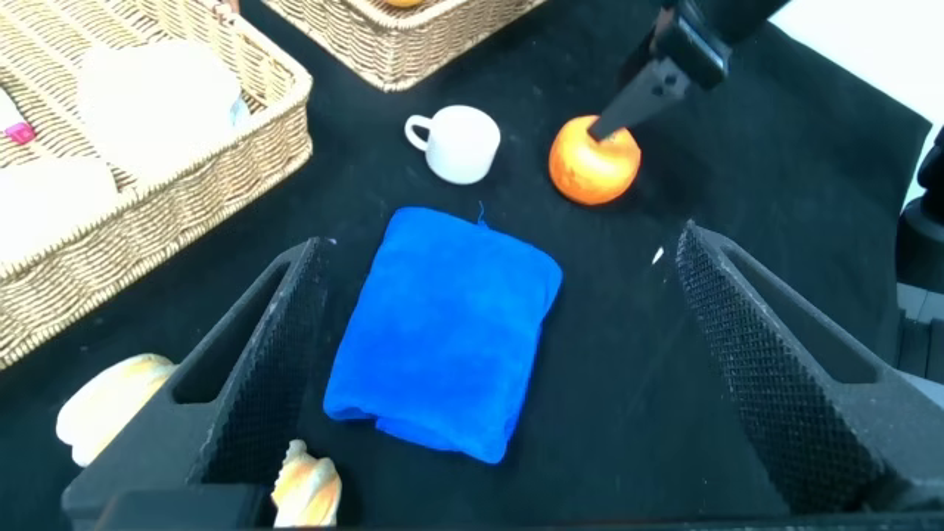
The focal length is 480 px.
### Hey, how wide's the cloth (inches)? A rough figure will do. Number only.
5

